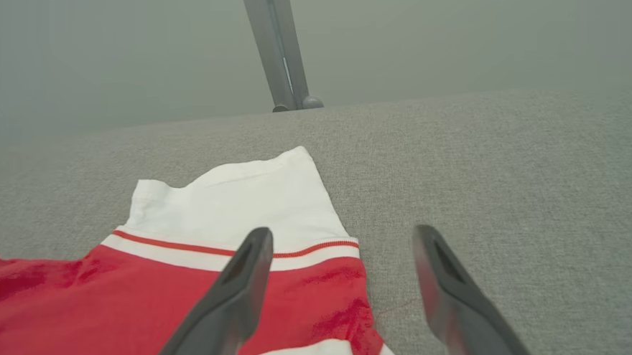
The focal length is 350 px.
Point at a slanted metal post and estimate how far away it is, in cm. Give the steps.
Position in the image: (275, 31)
Edge pixels: (253, 36), (294, 24)
Span in pixels = sqrt((294 - 253)**2 + (36 - 24)**2) = 43 px
Actual span ~ 6.7 cm
Distance = focal length * actual span / span in pixels = 350 * 6.7 / 43 = 54.5 cm
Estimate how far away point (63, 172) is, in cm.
33.0
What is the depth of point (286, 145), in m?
0.300
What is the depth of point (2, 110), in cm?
71.0
